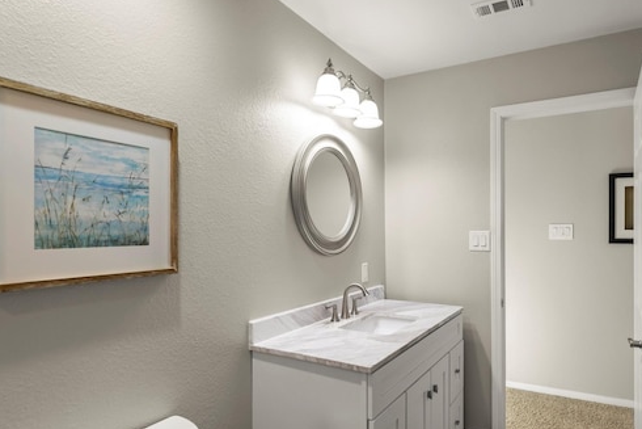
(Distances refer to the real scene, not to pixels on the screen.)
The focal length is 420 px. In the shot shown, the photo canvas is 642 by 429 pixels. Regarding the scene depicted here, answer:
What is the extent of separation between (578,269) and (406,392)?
2.11 m

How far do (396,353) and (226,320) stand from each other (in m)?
0.65

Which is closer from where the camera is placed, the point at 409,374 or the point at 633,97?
the point at 409,374

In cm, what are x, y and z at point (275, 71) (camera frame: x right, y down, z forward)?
(-19, -62, 188)

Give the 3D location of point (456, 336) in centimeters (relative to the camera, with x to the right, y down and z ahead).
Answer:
(76, 68, 231)

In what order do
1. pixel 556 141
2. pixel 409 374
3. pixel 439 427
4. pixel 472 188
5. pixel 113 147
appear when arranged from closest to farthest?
pixel 113 147, pixel 409 374, pixel 439 427, pixel 472 188, pixel 556 141

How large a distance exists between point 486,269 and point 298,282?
3.87ft

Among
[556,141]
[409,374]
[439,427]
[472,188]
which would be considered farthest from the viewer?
[556,141]

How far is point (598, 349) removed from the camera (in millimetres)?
2957

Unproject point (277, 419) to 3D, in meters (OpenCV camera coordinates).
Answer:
(-0.16, 0.78, 1.63)

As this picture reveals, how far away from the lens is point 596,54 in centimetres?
216

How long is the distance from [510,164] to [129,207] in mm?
2950

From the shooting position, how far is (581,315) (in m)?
3.03

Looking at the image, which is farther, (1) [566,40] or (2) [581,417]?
(2) [581,417]

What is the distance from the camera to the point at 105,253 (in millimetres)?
1247

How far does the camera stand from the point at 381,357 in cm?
150

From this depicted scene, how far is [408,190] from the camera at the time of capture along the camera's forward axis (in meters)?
2.72

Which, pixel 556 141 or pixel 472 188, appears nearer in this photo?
pixel 472 188

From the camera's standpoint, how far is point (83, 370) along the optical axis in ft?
3.91

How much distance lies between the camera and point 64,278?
3.75ft

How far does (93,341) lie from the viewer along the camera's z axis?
122 centimetres

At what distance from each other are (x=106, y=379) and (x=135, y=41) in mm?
998

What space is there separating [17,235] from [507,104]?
234 centimetres
